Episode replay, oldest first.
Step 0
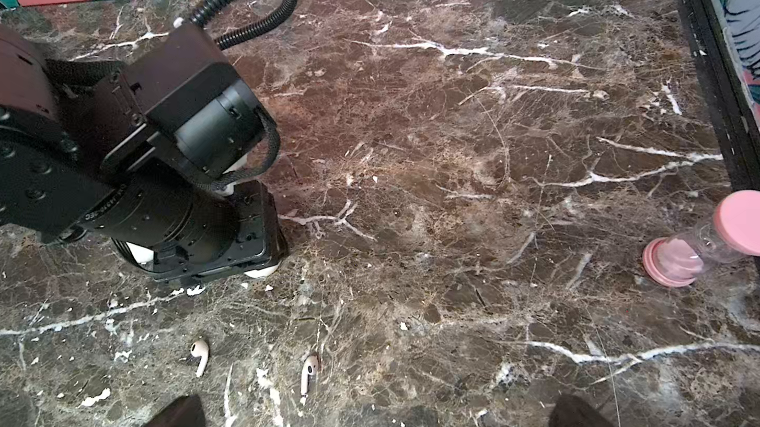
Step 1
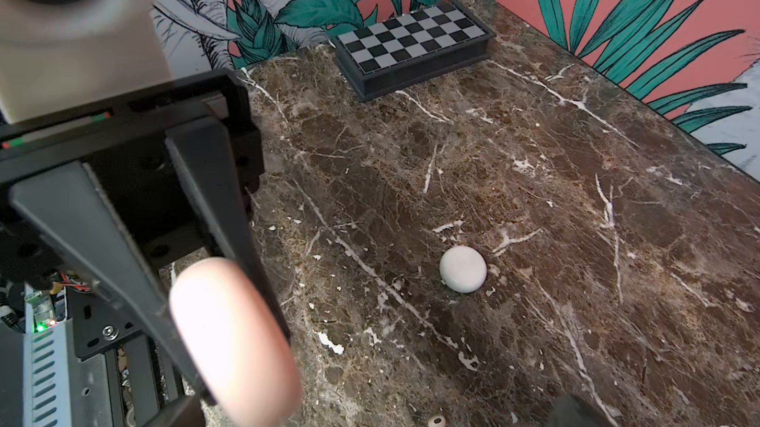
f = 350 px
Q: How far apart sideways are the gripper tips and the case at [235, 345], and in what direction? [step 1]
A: 3.5 centimetres left
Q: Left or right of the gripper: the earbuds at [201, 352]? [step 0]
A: left
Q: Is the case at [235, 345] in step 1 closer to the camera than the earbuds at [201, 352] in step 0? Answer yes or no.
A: yes
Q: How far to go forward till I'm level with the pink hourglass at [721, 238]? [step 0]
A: approx. 14.9 centimetres
